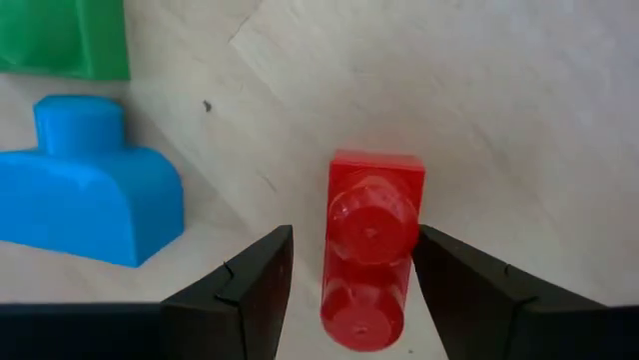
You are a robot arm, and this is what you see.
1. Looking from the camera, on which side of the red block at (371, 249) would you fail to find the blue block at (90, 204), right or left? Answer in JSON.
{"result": "right"}
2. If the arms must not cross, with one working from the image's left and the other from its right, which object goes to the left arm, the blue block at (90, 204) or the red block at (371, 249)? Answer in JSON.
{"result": "the blue block"}
